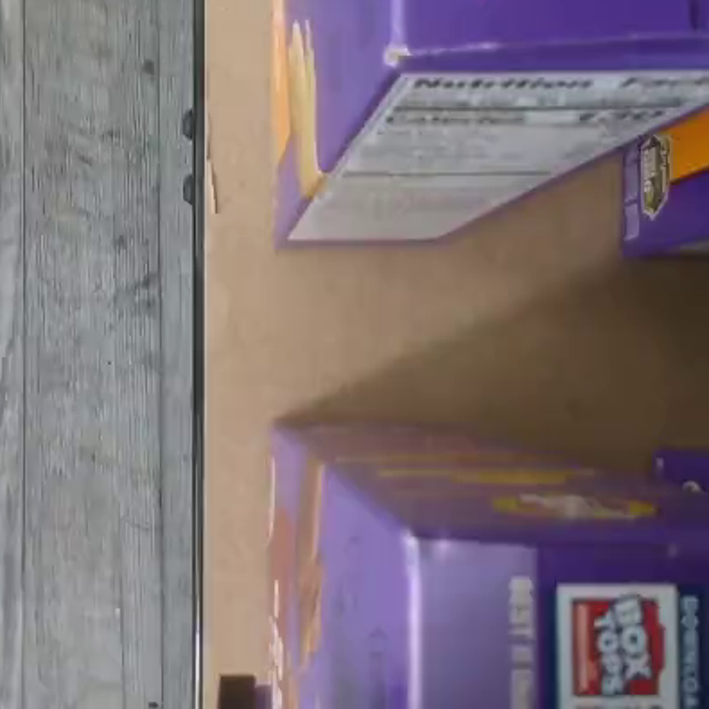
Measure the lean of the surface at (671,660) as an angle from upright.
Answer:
86°
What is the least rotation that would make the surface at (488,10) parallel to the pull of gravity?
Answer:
87°
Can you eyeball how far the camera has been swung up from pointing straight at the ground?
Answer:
5°
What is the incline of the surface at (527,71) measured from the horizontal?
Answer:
85°
